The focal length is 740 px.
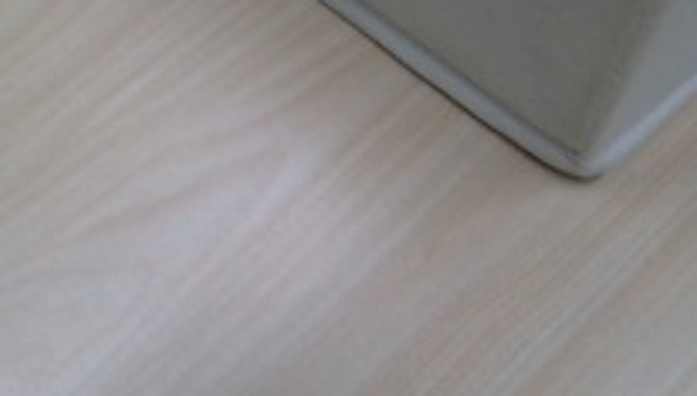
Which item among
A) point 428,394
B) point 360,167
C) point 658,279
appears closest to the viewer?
point 428,394

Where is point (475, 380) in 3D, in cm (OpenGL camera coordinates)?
(3.4, -5.0, -20.1)

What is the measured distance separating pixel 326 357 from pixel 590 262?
0.083 metres

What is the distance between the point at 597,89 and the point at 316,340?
0.336 ft

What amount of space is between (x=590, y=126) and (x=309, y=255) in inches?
3.48

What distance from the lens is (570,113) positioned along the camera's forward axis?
0.218 metres

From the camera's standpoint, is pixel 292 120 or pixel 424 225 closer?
pixel 424 225

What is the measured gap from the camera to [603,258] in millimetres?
223

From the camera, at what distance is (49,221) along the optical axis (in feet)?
0.745

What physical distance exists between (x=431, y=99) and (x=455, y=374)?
9.8 cm

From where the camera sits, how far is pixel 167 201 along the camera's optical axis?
23.2 cm

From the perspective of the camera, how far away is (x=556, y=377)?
0.202 metres

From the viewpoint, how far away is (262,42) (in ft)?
0.886

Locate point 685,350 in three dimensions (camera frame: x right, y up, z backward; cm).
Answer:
(9.2, -4.2, -20.7)

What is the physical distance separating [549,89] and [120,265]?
137 millimetres

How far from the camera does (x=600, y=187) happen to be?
237 mm

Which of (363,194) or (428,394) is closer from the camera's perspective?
(428,394)

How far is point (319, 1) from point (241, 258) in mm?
112

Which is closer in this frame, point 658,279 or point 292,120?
point 658,279

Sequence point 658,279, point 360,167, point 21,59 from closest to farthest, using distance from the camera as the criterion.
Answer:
point 658,279 → point 360,167 → point 21,59

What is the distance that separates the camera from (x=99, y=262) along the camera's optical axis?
0.719 ft

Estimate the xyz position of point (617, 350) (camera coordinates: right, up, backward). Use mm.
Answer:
(74, -42, -207)

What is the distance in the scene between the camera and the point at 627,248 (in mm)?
225
